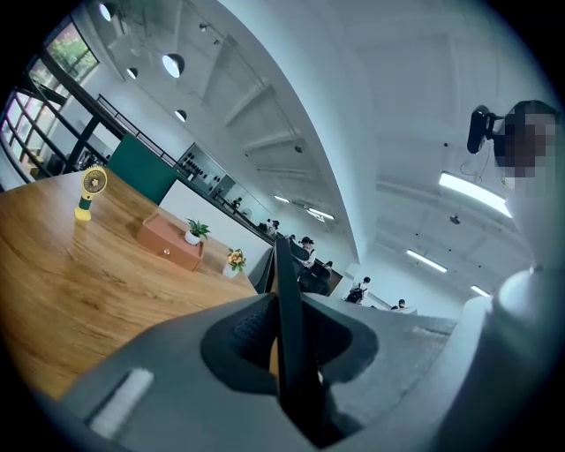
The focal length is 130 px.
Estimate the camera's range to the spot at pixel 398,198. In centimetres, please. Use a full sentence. Looking through the camera, the spot at pixel 398,198 is about 245.3 centimetres away.
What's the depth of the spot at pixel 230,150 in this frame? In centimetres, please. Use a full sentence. Along the camera's viewing axis, the spot at pixel 230,150 is 480.5 centimetres out.
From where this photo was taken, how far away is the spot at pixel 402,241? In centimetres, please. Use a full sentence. The depth of the spot at pixel 402,241 is 336.5 centimetres.
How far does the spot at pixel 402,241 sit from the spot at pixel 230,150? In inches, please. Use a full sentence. As the crow flies, the spot at pixel 230,150 to the spot at pixel 402,241 is 277.4 inches.
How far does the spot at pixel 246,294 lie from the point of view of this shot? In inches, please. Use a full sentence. The estimated depth of the spot at pixel 246,294 from the camera is 23.2 inches.
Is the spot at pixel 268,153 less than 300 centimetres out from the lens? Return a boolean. False
